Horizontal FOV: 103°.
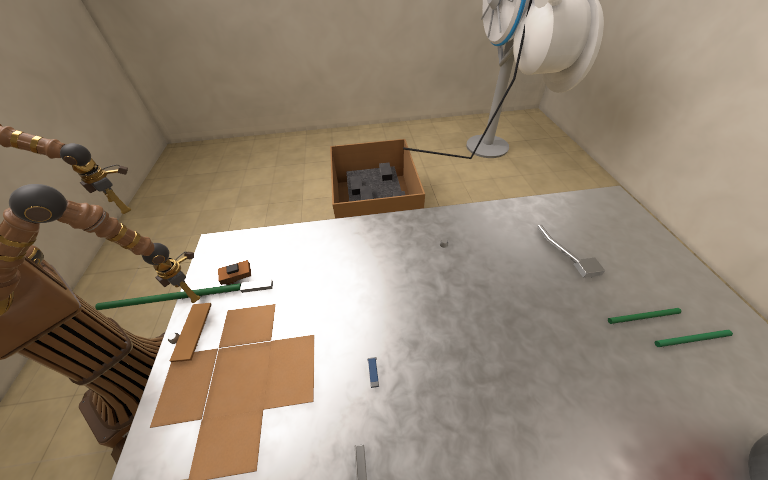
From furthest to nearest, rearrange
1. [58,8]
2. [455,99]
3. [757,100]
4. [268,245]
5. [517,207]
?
1. [455,99]
2. [58,8]
3. [757,100]
4. [517,207]
5. [268,245]

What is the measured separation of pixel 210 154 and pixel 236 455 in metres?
3.325

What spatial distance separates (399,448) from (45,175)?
2867 mm

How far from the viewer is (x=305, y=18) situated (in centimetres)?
289.8

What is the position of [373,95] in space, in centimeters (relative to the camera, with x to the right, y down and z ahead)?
(-11.9, -163.8, 350.0)

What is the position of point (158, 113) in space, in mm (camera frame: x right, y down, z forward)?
(-2431, -1364, 3327)

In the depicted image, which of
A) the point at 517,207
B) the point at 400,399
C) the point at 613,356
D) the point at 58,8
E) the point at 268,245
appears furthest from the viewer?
the point at 58,8

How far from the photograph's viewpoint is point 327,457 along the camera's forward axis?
847 mm

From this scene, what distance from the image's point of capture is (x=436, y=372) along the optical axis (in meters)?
0.991

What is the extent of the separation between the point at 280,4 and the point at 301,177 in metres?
1.543

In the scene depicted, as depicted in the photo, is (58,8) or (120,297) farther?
(58,8)

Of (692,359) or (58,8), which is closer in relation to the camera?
(692,359)

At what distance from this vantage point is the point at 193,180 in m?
3.073

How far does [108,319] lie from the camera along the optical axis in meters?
1.355

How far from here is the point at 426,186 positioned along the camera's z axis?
289.2cm

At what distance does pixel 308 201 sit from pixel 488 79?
2.520 meters

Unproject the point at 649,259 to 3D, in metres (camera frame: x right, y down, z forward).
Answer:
(1.092, 0.080, 1.269)

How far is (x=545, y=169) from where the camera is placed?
301.4cm

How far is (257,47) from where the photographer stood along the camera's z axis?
3.013 meters

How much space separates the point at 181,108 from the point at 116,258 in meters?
1.812

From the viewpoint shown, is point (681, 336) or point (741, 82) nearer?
point (681, 336)

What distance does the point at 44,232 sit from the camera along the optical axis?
6.768ft

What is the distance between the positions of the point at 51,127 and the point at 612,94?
4.509 m
